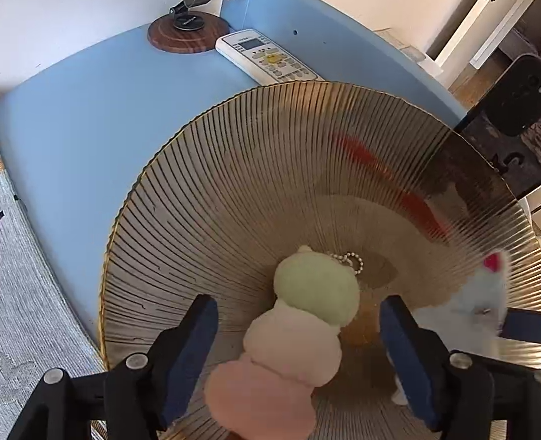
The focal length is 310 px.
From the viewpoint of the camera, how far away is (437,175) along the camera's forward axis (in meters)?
0.220

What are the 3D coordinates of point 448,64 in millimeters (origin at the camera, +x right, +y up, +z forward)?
(922, 833, 1276)

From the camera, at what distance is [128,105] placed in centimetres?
22.8

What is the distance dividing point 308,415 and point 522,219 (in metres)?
0.201

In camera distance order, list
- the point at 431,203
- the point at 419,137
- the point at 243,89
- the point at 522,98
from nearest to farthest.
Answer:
the point at 522,98 < the point at 419,137 < the point at 431,203 < the point at 243,89

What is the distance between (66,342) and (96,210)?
8.7 centimetres

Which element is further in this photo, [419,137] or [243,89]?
[243,89]

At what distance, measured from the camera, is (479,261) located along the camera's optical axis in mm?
199

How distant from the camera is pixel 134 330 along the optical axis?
4.17 inches

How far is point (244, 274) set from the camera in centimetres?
17.7

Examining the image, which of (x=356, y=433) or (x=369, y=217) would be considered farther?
(x=369, y=217)

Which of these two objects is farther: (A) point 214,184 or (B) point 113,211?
(B) point 113,211

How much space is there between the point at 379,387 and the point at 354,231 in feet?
0.362

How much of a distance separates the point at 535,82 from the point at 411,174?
0.129 metres

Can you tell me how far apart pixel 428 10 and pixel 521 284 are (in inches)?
43.75

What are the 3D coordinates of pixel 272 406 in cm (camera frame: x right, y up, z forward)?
(-0.1, -8.8, 12.7)

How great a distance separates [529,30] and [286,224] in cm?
513.1

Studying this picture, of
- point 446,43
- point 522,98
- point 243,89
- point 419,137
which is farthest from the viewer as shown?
point 446,43

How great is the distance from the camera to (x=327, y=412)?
5.93 inches

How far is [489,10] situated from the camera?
2.997 ft

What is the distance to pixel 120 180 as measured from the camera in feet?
0.645

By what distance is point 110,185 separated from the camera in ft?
0.633

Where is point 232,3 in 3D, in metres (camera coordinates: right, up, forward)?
(-0.050, 0.248, 0.289)
